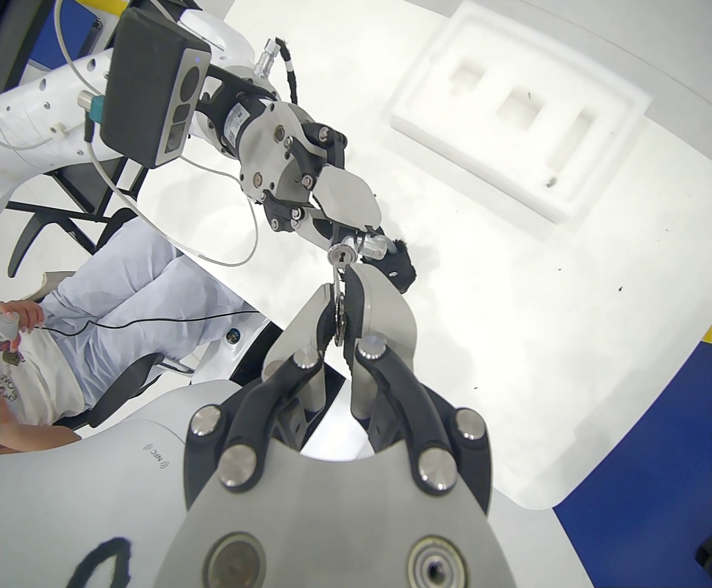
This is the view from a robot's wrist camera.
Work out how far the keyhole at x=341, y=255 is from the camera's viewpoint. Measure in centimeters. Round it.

16

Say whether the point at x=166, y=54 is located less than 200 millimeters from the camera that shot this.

Yep

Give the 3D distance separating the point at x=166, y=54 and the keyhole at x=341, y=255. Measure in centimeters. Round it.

13

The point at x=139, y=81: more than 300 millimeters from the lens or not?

Nope

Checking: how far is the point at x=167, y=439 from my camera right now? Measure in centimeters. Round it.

34

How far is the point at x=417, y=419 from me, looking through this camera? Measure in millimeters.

66

